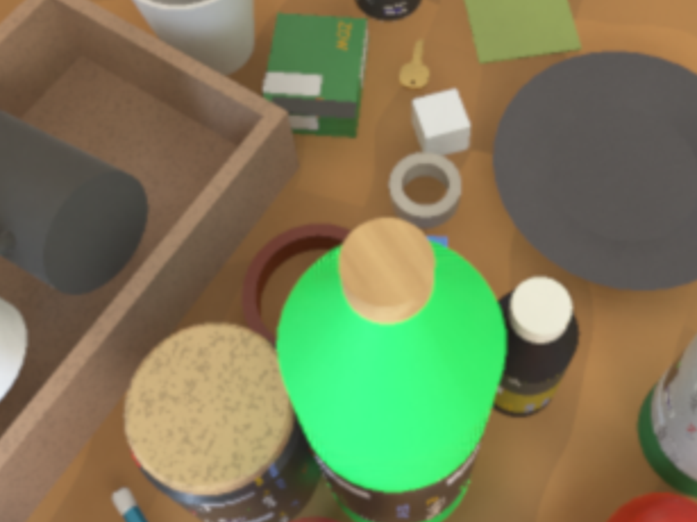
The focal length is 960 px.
(1) The bottle near 534,346 and the box near 318,73: which is further from the camera? Answer in a sentence.
Solution: The box is further away.
(2) Depth-wise, the surface at 171,80 or the surface at 53,166: which comes first? Tell me briefly.
Solution: Looks like the surface at 53,166.
(3) Need depth of the surface at 155,219 from the camera. Tell me briefly.
Solution: 65.6 cm or so.
(4) Is the separation between the surface at 623,280 and the camera under 40 cm?
Solution: Nope
(5) Is the surface at 42,343 nearer the camera than the surface at 280,398 is?
Solution: Nope
(6) At what distance from the camera does the surface at 244,110 appear? Answer in a sentence.
Solution: It's roughly 61.0 cm from the lens.
(7) How far is the box near 318,73 to the bottle near 534,346? Answer in a sentence.
Solution: The distance is about 26.9 cm.
